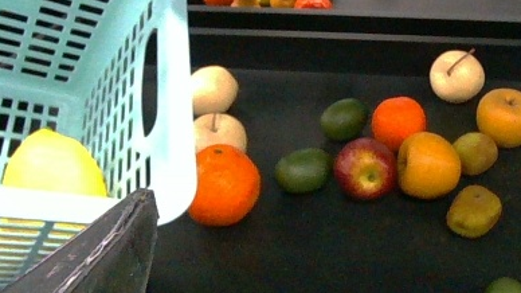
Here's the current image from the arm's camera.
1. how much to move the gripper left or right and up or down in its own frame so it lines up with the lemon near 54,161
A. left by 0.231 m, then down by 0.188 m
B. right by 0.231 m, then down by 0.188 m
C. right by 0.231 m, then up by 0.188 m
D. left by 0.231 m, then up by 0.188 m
A
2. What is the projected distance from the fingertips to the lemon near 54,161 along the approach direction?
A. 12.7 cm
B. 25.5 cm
B
